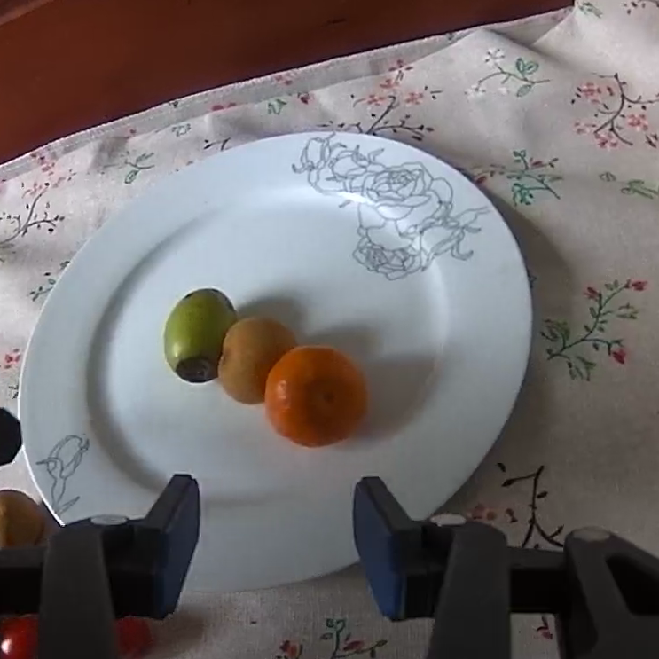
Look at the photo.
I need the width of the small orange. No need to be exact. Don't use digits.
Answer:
three centimetres
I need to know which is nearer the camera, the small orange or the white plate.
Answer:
the small orange
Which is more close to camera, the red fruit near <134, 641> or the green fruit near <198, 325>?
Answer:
the red fruit
